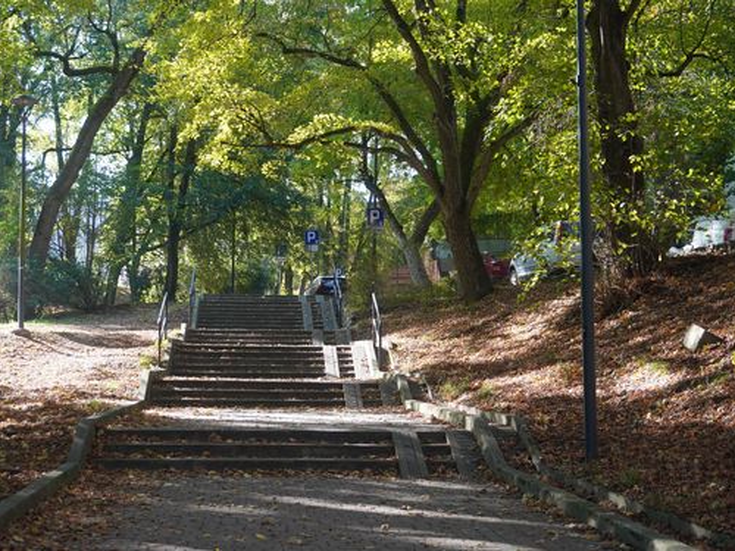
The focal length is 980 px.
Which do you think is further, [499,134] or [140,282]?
[140,282]

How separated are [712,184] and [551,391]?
4165 mm

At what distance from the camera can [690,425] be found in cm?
1023

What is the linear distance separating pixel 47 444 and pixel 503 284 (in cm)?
1767

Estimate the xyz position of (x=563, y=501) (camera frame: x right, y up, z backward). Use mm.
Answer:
(1758, -2029, -8792)

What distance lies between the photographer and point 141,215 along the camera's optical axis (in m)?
39.8

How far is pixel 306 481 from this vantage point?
36.1ft

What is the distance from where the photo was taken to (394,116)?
999 inches

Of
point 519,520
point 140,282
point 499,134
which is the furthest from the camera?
point 140,282

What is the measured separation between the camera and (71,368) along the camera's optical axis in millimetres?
20458

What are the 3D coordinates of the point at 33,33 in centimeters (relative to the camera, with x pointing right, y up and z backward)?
(-1137, 825, -3294)

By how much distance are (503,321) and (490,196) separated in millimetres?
6225

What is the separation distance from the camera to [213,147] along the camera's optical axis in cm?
2422

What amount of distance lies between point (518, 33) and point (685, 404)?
36.0 ft

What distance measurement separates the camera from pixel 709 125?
1597 cm

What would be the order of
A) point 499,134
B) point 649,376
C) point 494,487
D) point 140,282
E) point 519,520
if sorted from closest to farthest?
point 519,520 → point 494,487 → point 649,376 → point 499,134 → point 140,282

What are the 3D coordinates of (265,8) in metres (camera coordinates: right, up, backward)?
(-2.39, 6.24, -22.73)

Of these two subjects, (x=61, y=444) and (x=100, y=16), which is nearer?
(x=61, y=444)

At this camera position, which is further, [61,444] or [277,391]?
[277,391]

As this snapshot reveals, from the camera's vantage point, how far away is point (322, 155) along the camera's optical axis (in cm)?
2540

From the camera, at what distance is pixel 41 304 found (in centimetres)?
3360

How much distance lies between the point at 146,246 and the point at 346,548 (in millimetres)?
33847

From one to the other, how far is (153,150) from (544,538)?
39758 millimetres
